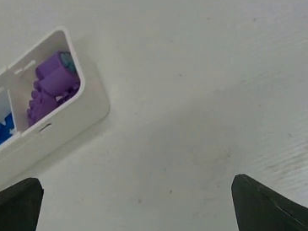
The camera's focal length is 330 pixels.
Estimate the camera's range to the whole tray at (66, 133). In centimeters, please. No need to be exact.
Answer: ~35 cm
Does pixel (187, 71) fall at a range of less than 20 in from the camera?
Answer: Yes
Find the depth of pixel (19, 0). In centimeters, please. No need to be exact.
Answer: ~52 cm
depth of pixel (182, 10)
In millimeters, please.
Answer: ~368 mm
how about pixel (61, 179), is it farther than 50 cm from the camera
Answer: No
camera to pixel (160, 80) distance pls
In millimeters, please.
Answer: ~349 mm
